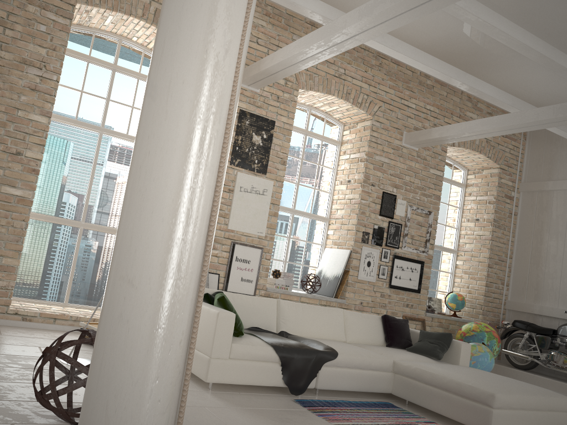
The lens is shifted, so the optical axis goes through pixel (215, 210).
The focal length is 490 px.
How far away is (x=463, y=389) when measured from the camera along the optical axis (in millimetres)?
4318

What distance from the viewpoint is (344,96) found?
295 inches

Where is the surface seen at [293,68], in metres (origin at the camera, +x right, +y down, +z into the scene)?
(0.93, -1.69, 5.88)

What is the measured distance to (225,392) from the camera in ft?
13.8

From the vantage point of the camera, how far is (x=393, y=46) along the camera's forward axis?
6.25 meters

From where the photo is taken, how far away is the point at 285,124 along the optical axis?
701 cm

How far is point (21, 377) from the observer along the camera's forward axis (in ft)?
11.8

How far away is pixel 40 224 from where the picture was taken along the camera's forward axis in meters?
6.18

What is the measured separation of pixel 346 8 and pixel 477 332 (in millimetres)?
5329

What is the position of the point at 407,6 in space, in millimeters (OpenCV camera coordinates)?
(1638, -1735, 4216)

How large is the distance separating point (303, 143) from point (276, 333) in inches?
146

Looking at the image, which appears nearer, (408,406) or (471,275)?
(408,406)

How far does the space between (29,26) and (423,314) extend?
7.23 metres

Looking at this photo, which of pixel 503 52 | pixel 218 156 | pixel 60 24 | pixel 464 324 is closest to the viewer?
pixel 218 156

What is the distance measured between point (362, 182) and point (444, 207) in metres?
2.83

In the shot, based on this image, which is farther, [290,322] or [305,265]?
[305,265]

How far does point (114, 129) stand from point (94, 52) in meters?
1.03

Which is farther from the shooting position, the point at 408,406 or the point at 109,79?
the point at 109,79

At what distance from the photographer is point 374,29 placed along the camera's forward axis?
184 inches

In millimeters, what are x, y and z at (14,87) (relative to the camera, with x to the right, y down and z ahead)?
(-2207, -1341, 5411)

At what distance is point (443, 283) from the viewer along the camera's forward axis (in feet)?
31.0

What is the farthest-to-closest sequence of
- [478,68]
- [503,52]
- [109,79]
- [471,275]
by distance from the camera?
[471,275], [478,68], [503,52], [109,79]

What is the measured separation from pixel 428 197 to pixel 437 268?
181 cm
